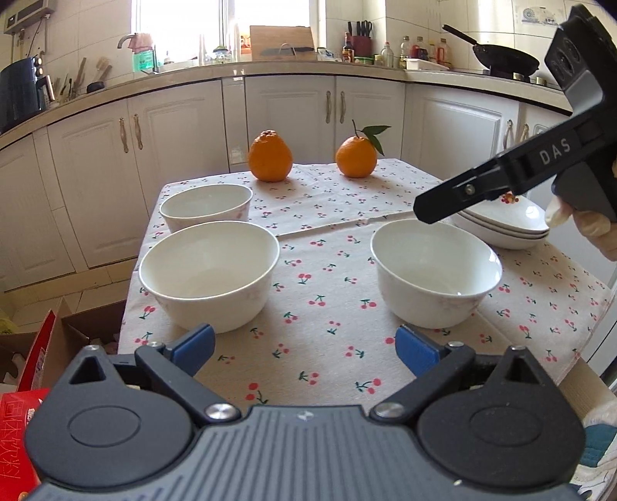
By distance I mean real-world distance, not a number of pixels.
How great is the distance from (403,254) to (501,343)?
12.5 cm

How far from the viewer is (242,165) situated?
1.106 metres

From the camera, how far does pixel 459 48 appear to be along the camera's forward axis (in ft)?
3.782

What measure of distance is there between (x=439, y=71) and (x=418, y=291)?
113.8 centimetres

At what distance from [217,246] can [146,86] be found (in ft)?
3.052

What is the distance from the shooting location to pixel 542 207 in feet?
2.247

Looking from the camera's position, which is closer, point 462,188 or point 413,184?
point 462,188

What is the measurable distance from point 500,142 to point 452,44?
98.7 cm

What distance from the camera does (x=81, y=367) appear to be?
0.222 feet

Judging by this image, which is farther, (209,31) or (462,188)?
(209,31)

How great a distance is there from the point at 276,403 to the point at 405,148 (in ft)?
4.552

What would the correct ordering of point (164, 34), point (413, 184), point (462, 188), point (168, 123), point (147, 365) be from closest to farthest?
point (147, 365) < point (462, 188) < point (413, 184) < point (168, 123) < point (164, 34)

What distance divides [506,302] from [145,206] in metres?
1.206

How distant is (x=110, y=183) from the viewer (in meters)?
0.926

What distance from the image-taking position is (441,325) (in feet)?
0.646

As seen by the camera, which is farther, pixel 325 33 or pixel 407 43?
pixel 325 33

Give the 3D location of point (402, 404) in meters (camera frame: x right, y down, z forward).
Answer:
(0.023, 0.035, 0.061)

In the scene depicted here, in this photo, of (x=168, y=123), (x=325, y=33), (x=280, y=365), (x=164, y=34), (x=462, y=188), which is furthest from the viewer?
(x=325, y=33)

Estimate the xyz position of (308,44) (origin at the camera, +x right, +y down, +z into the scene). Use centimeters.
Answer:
(1.6, -117.9, 126.1)

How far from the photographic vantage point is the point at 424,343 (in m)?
0.107

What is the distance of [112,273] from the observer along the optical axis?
1109 mm

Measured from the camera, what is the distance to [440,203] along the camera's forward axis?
0.143 m

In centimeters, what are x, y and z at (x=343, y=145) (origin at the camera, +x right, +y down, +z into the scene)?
(7.1, -21.5, 51.3)
